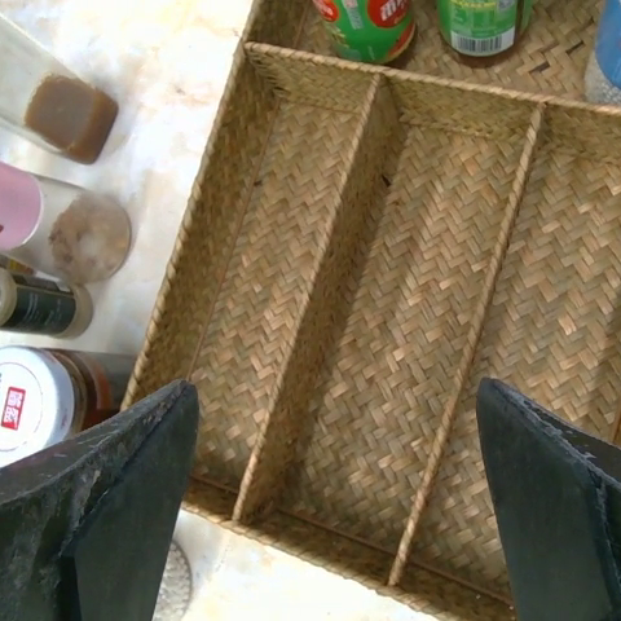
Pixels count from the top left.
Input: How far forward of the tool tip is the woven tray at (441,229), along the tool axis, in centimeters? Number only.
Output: 17.4
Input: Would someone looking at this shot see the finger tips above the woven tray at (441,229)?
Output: no
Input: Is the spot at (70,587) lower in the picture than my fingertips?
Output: yes
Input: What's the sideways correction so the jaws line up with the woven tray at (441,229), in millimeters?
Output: right 58
